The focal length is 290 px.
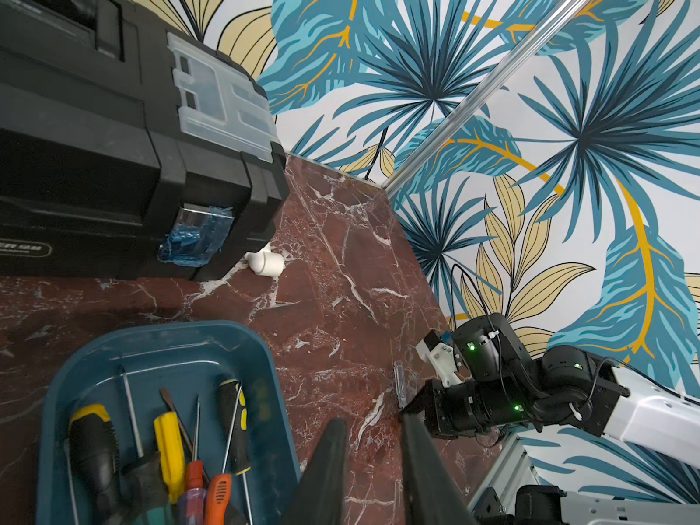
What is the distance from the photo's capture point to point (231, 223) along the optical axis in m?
0.293

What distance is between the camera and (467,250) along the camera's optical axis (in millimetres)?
784

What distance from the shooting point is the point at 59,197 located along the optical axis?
0.726ft

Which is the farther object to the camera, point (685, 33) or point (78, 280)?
point (685, 33)

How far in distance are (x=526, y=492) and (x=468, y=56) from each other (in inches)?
31.98

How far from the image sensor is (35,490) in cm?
23.0

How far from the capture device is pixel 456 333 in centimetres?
38.0

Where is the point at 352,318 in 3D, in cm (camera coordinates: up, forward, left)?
(-9.4, 53.0, -0.8)

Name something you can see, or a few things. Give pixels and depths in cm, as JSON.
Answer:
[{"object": "blue storage box", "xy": [159, 345], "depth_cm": 29.0}]

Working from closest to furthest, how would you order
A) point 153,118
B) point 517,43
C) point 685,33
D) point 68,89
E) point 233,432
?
point 68,89
point 153,118
point 233,432
point 685,33
point 517,43

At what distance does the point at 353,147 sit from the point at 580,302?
637mm

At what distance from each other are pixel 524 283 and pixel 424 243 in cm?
29.8

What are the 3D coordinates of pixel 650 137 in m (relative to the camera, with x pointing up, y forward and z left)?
(0.229, 0.526, -0.590)

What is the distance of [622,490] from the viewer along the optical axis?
553 millimetres

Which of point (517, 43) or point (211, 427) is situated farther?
point (517, 43)

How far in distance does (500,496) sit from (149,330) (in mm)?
641

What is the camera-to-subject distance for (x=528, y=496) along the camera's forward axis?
0.401m

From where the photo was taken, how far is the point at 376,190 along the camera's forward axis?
873 millimetres
